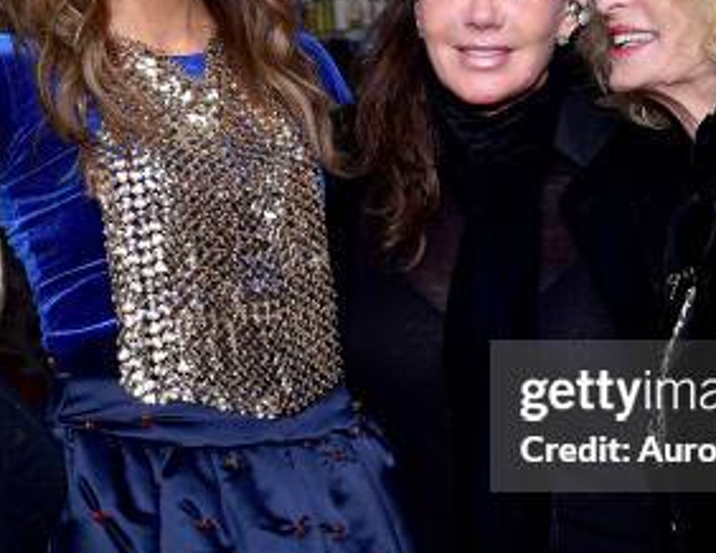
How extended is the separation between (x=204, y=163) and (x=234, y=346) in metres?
0.20

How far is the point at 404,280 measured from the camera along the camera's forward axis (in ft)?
5.84

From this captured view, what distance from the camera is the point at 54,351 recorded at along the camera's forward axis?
172 cm

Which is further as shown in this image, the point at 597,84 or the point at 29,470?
the point at 597,84

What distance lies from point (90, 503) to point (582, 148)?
643 millimetres

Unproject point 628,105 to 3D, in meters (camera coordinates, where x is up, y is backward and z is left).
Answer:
(0.19, -1.84, -0.30)

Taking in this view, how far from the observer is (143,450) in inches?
64.5

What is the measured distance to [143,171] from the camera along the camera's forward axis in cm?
173

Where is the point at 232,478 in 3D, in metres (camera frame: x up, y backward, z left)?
(-0.19, -1.63, 0.12)

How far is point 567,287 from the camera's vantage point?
1748 millimetres

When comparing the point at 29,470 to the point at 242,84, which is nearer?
the point at 29,470

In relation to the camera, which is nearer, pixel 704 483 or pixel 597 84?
pixel 704 483

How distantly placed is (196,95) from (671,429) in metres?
0.61

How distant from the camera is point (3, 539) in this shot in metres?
1.53

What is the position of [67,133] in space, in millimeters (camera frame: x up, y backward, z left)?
(147, -1724, 298)

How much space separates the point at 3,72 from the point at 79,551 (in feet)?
1.74

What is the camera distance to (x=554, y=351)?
174 centimetres

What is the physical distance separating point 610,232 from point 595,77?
21 cm

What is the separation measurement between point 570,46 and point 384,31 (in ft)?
0.70

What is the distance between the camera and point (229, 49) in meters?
1.90

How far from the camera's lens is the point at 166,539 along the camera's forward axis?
62.4 inches
